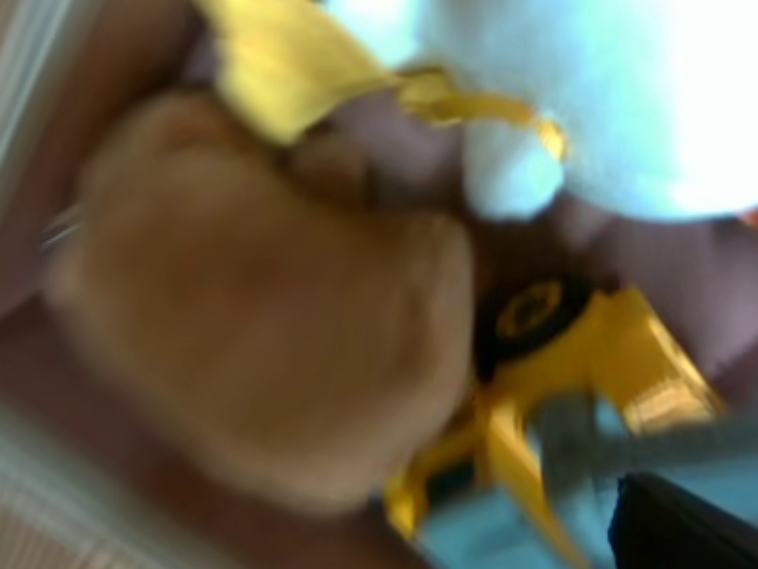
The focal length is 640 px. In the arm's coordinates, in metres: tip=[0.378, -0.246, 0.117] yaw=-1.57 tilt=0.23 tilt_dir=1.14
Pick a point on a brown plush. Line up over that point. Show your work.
Brown plush: pixel (262, 302)
Where the gripper would land: (347, 357)
Gap right in the image ≈ -0.018 m
Gap up in the image ≈ 0.012 m
Image right, in the arm's axes = (cos(yaw), sin(yaw)) = (cos(-1.57), sin(-1.57)) = (0.001, -1.000)
Image up, in the arm's axes = (-sin(yaw), cos(yaw)) = (1.000, 0.001)
Move = gap right × image right + gap up × image up = -0.018 × (0.001, -1.000) + 0.012 × (1.000, 0.001) = (0.012, 0.018) m
Target = tip + move = (0.378, -0.246) + (0.012, 0.018) = (0.390, -0.228) m
Distance to move = √(0.012² + 0.018²) = 0.022 m
Already lined up (within 0.02 m)? 0.022 ≥ 0.02, so no
